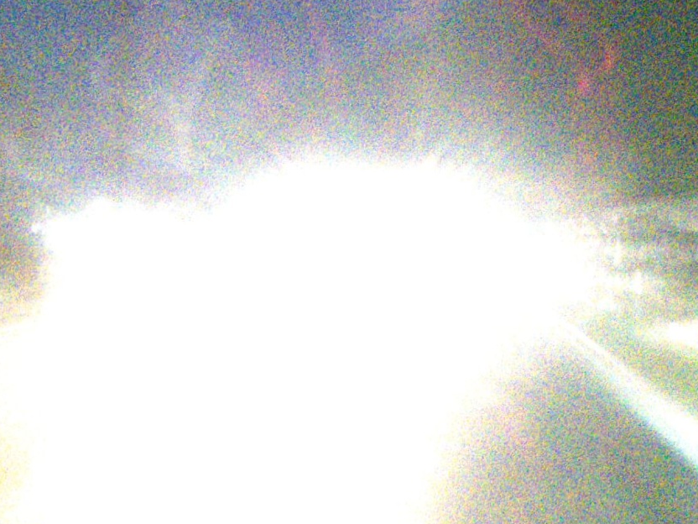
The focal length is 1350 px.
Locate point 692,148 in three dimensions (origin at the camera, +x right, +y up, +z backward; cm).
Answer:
(1164, 368, -4505)

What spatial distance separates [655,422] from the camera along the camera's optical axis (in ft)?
40.3

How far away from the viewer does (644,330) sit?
21918mm

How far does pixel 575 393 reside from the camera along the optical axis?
14573mm

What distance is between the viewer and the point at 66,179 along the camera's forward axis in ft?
259

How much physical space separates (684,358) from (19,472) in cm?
953

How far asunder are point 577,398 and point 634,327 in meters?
9.55

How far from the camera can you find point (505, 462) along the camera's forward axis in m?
9.71

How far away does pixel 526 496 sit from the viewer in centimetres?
847

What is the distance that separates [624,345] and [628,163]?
102 feet

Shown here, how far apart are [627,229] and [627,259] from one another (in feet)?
3.02

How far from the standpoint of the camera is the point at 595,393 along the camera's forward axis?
47.4 feet

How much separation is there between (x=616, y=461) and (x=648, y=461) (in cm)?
33

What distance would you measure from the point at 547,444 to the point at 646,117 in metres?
40.6

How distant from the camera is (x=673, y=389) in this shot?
46.5 ft

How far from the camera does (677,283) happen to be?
20.5 metres

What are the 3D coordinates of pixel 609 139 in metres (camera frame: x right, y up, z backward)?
(10.07, 4.51, -51.72)

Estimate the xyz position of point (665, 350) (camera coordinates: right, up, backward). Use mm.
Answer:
(4331, -1156, -18215)
